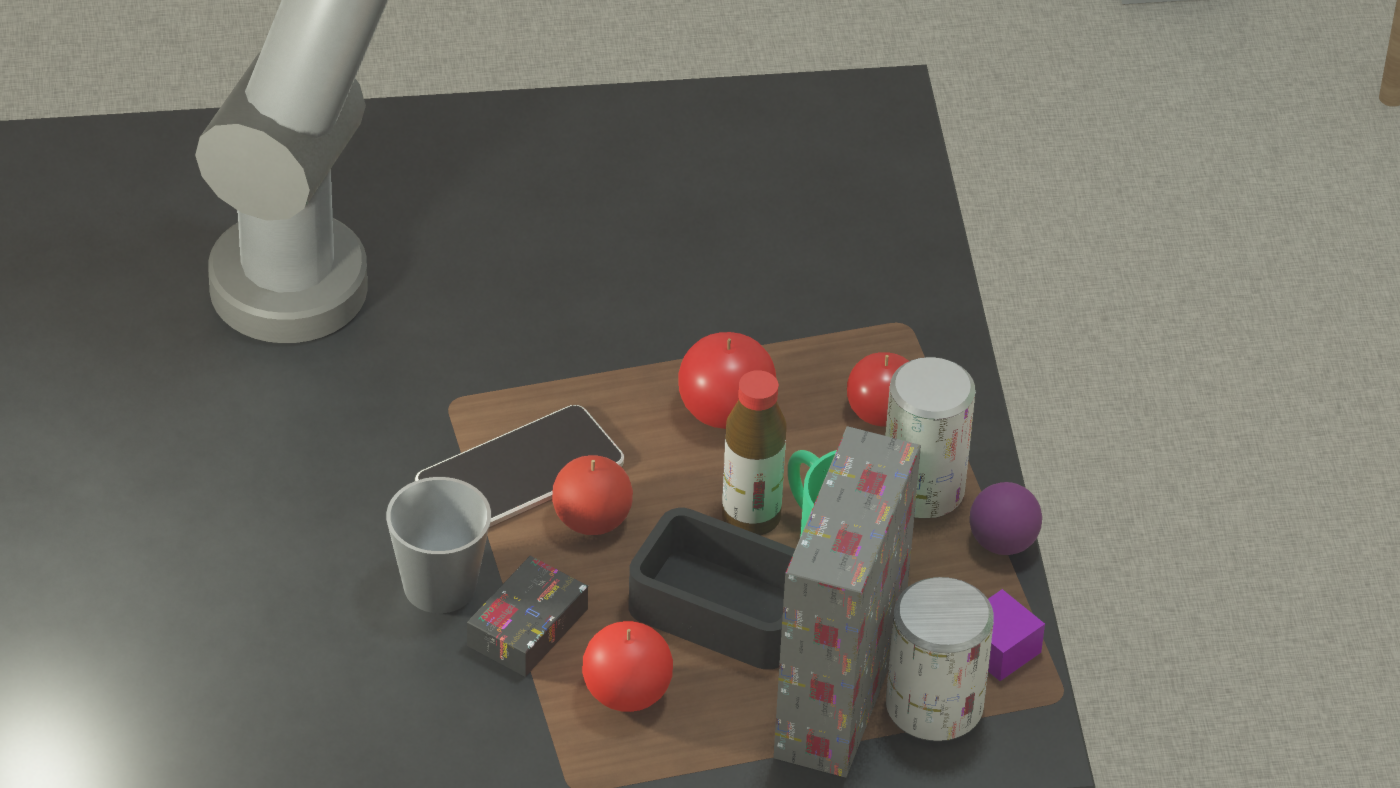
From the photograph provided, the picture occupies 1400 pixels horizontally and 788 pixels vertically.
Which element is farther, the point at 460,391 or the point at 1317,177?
the point at 1317,177

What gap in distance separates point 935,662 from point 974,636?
0.035 m

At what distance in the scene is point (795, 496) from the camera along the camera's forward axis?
11.762 ft

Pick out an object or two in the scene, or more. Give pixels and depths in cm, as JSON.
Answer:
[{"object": "block", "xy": [1012, 635], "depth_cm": 348.6}]

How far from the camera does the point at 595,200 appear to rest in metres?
3.852

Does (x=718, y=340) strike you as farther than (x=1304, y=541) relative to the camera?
No

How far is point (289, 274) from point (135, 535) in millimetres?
266

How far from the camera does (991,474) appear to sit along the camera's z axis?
3647 mm

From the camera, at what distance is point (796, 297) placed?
12.399ft

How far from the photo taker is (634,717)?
346.2 cm

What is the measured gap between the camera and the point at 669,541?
3558 millimetres

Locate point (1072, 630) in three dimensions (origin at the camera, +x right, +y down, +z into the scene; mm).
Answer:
(361, 229, 4459)

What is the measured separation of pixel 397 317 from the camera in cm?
374.9

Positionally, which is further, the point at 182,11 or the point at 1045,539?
the point at 182,11

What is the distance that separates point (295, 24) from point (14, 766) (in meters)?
0.599

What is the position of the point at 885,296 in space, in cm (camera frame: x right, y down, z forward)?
(15.3, -8.0, 378.3)

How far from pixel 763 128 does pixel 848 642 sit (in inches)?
28.63

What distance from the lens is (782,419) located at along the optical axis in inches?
138.88
